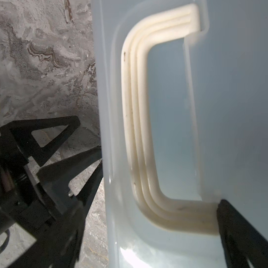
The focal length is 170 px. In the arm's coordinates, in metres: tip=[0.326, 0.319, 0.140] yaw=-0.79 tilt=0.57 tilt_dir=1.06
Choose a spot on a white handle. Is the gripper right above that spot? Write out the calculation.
White handle: pixel (139, 126)
Spot straight below the gripper: (169, 167)
Gap right in the picture: about -0.009 m
Gap up in the picture: about 0.047 m
Picture right, in the arm's axes = (cos(yaw), sin(yaw)) = (cos(-0.79), sin(-0.79)) = (0.704, -0.710)
Picture up, in the arm's axes = (-sin(yaw), cos(yaw)) = (0.710, 0.704)
Move = gap right * picture right + gap up * picture up = -0.009 * (0.704, -0.710) + 0.047 * (0.710, 0.704) = (0.027, 0.039) m
Goal = tip + move = (0.326, 0.319) + (0.027, 0.039) = (0.353, 0.358) m
Length of the move = sqrt(0.027^2 + 0.039^2) = 0.047 m
Lined up (within 0.02 m)? 0.047 >= 0.02, so no
